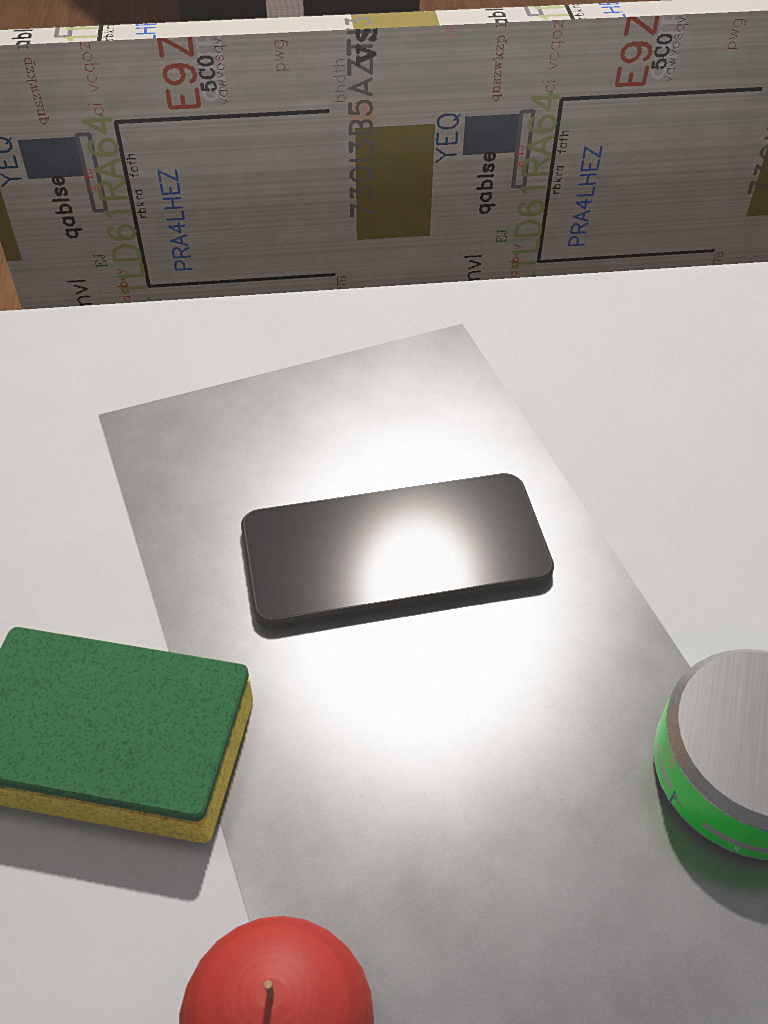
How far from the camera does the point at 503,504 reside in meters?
0.549

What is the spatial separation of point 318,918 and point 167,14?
7.860 feet

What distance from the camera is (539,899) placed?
42.5 cm

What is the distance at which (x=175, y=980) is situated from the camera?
0.405m

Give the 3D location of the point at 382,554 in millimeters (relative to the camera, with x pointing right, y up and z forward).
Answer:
(-1, -21, 527)

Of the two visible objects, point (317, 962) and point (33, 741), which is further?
point (33, 741)

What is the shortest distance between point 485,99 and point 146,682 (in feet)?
1.505

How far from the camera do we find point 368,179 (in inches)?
29.04

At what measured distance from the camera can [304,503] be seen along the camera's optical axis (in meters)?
0.549

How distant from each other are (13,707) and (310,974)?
18.0cm

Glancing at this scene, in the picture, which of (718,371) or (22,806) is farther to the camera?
(718,371)

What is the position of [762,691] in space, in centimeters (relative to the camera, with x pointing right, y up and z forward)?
(16.1, -7.6, 44.8)

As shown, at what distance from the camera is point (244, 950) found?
1.166ft

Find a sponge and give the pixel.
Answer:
(118, 732)

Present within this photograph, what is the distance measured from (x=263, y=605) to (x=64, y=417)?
184 millimetres

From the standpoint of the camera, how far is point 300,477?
0.571 meters

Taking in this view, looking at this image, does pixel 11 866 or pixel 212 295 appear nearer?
pixel 11 866

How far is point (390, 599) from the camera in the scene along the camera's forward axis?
51.0cm
